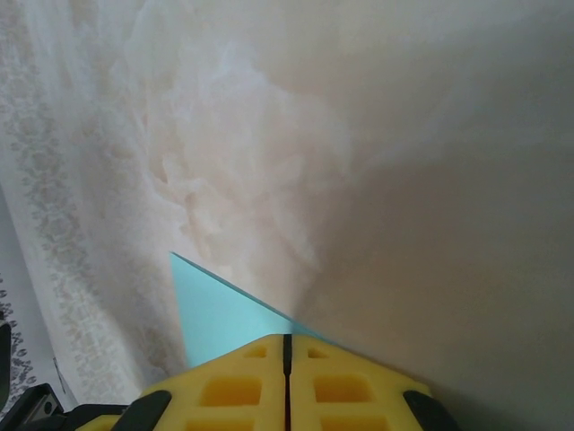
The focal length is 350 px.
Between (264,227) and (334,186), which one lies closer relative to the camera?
(334,186)

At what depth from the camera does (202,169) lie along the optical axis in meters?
0.10

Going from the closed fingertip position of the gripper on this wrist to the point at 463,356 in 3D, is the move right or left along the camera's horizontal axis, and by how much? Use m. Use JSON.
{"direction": "right", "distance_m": 0.030}

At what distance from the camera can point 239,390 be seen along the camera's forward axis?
0.07m

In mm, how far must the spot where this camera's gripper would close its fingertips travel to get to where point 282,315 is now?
10

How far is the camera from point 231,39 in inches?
3.20

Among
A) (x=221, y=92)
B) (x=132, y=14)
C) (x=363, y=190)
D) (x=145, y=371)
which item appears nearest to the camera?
(x=363, y=190)

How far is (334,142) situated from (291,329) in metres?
0.05

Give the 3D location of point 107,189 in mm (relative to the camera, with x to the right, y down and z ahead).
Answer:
(-89, -15, 174)

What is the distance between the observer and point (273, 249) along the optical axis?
0.09 m

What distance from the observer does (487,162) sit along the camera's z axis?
5.0 centimetres

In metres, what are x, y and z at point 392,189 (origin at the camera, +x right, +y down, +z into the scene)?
(0.019, -0.005, 0.062)

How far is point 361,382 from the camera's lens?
6.9 centimetres

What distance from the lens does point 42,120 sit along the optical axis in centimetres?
23.4

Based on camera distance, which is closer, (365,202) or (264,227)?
(365,202)

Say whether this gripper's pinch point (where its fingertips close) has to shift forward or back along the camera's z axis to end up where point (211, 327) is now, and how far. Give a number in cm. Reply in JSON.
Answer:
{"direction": "forward", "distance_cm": 3.6}

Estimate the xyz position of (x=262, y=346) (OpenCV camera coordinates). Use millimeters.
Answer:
(-6, 30, 82)

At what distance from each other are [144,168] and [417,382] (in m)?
0.12

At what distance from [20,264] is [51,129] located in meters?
0.50

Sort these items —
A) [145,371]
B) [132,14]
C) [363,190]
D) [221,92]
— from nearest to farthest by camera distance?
1. [363,190]
2. [221,92]
3. [132,14]
4. [145,371]

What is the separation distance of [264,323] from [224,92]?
0.07 m

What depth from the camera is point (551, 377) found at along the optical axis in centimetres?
5.1

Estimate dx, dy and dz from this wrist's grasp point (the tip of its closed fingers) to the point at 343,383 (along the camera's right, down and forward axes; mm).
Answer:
(11, -2, -23)

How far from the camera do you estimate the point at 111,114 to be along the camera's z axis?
0.475 feet

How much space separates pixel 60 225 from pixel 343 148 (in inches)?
11.43

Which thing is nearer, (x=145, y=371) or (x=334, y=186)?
(x=334, y=186)
